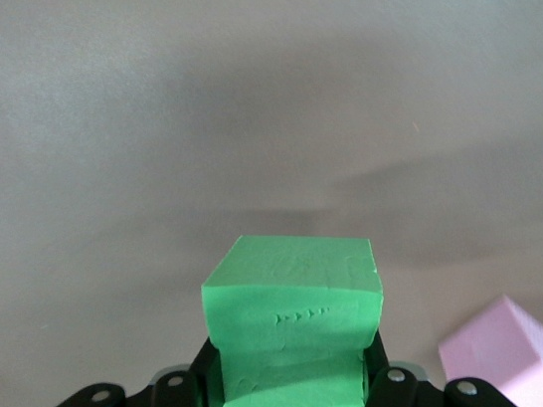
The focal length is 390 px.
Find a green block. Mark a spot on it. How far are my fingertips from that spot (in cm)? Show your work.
Where the fingertips would meet: at (295, 340), depth: about 16.4 cm
Green block: at (292, 304), depth: about 12.9 cm
Forward = object depth - fingertip depth = 12.9 - 16.4 = -3.5 cm
Right of the fingertips: about 0.2 cm
Down from the fingertips: about -2.5 cm
Distance = sqrt(forward^2 + right^2 + down^2) = sqrt((-3.5)^2 + 0.2^2 + (-2.5)^2) = 4.3 cm
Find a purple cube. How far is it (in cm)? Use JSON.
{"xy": [504, 348], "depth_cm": 23.8}
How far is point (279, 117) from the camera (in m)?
0.224
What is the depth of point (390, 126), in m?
0.221
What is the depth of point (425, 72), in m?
0.208
